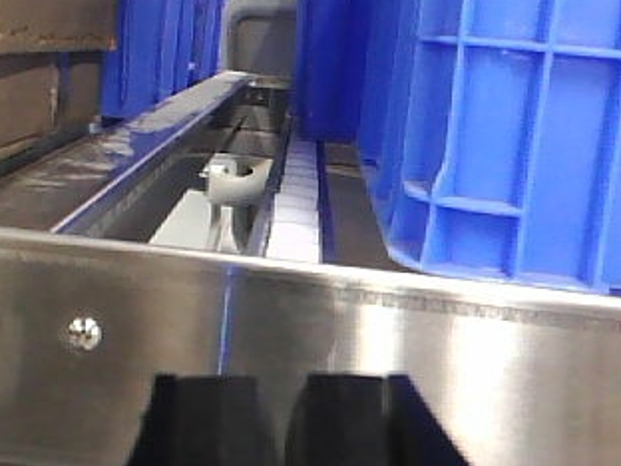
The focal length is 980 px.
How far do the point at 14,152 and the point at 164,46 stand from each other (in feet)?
0.871

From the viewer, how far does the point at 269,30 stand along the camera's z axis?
3.783 ft

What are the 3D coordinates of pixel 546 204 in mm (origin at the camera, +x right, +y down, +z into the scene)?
(78, -10, 329)

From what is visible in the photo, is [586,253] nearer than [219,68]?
Yes

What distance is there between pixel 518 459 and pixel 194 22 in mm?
638

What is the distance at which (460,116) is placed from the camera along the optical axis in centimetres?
32.5

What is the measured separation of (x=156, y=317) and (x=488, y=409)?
0.314 feet

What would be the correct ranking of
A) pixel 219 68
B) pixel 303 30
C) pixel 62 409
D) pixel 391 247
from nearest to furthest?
pixel 62 409 < pixel 391 247 < pixel 303 30 < pixel 219 68

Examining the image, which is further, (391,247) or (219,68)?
(219,68)

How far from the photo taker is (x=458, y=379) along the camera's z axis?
27.7cm

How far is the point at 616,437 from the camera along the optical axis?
279mm

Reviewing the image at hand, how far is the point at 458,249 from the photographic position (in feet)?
1.108

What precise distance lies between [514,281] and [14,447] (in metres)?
0.166

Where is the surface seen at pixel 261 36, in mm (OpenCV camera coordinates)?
(-58, -233, 1154)

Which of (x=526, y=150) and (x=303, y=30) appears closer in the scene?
(x=526, y=150)

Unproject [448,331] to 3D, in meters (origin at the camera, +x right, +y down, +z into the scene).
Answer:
(0.038, 0.027, 0.275)

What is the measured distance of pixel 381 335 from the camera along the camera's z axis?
273 millimetres

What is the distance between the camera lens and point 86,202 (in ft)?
1.302

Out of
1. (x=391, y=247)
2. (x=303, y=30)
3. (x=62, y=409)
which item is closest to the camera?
(x=62, y=409)

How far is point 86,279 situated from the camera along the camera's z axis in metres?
0.270

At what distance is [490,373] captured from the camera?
0.909 ft

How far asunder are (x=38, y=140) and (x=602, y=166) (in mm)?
328
